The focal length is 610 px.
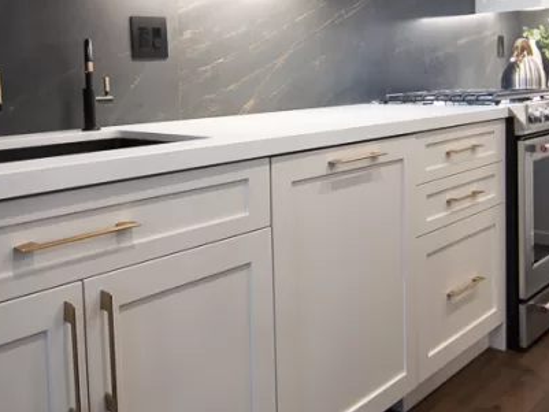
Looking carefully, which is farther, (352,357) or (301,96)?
(301,96)

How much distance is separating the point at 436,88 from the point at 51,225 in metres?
2.35

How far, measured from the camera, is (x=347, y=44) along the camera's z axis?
243 centimetres

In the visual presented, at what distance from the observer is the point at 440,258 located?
1998 mm

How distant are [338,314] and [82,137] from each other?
2.61 ft

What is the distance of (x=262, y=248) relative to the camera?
1.38 metres

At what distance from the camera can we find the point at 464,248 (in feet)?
6.93

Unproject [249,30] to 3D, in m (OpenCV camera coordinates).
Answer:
(-0.09, -0.60, 2.03)

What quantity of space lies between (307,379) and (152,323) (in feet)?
1.71

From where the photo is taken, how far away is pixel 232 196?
51.2 inches

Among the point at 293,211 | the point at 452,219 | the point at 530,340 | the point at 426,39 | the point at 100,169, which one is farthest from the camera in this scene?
the point at 426,39

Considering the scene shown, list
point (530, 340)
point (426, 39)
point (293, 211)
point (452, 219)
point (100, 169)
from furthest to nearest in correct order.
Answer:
point (426, 39), point (530, 340), point (452, 219), point (293, 211), point (100, 169)

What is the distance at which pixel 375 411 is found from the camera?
5.88ft

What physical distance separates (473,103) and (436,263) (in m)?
0.69

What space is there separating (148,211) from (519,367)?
1690 mm

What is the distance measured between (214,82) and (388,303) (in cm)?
86

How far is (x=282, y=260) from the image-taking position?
1435 millimetres

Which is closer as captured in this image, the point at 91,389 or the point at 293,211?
the point at 91,389

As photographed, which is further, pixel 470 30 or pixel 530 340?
pixel 470 30

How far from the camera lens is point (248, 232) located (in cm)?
134

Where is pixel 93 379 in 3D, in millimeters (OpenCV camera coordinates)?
(-310, 289, 1102)

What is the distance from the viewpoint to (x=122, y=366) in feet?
3.75

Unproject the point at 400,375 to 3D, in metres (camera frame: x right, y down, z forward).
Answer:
(0.37, 0.48, 1.89)
